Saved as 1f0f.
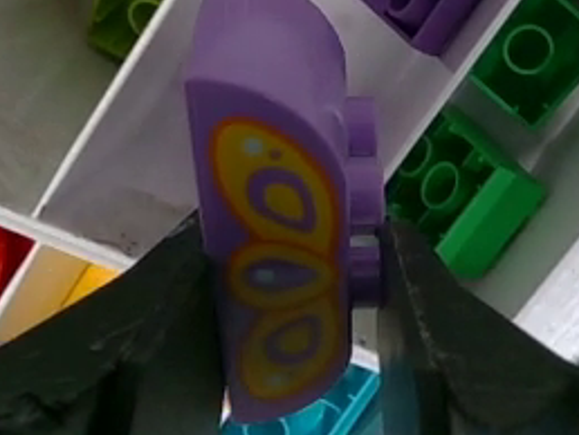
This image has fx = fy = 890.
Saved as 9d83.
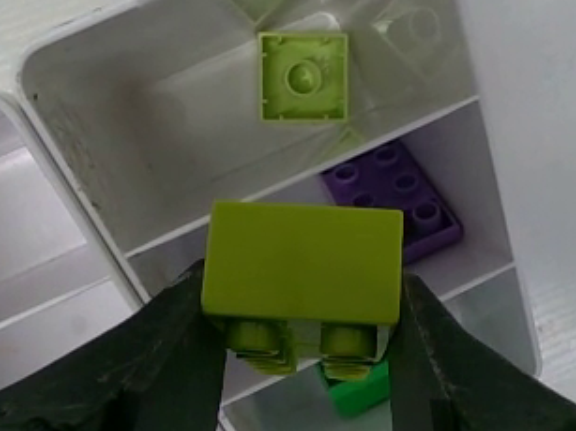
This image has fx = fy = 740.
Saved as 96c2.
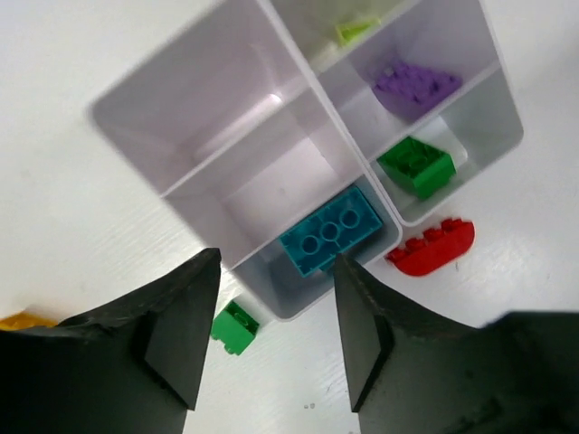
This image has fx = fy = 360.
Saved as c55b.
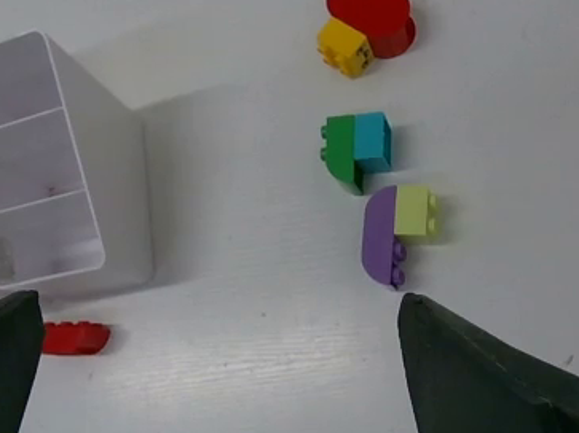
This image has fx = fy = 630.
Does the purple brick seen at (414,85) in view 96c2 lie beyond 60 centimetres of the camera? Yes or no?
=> no
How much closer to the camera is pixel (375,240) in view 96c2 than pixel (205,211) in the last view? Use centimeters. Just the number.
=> 23.8
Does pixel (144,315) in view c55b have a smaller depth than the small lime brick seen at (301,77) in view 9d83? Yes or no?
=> no
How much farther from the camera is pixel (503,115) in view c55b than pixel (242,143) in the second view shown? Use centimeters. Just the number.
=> 14.1
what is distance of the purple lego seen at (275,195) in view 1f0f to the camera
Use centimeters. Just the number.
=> 11.9
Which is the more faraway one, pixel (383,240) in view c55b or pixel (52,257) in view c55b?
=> pixel (52,257) in view c55b
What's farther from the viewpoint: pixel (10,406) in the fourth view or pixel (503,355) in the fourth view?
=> pixel (10,406) in the fourth view
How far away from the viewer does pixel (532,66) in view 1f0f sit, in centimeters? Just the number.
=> 22.4
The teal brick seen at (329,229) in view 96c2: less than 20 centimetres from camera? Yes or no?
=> no
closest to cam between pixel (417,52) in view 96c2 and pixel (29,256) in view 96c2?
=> pixel (417,52) in view 96c2
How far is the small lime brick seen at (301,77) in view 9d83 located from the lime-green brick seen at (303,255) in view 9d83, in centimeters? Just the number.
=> 15.8
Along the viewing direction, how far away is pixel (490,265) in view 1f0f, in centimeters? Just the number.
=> 23.4
